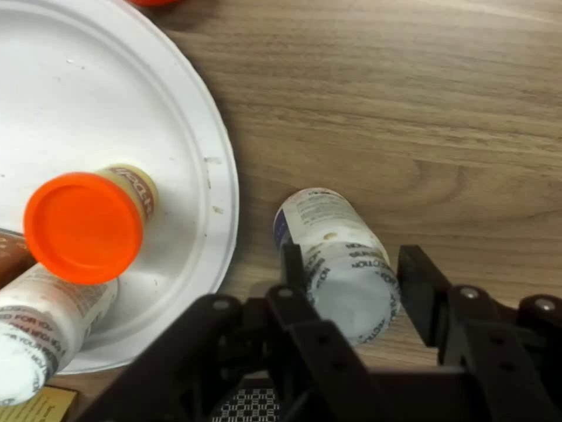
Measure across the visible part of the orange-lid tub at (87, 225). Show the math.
True size ~ 5.1 cm
Edge pixels: (84, 172), (103, 284)
Apparent size = sqrt((103 - 84)**2 + (284 - 172)**2) = 114 px
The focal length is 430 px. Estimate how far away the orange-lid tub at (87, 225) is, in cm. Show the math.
Distance = focal length * true size / apparent size = 430 * 5.1 / 114 = 19.2 cm
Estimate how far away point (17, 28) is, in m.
0.206
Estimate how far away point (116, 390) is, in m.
0.088
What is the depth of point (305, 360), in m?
0.090
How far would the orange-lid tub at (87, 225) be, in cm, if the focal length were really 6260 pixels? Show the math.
Distance = focal length * true size / apparent size = 6260 * 5.1 / 114 = 280.1 cm
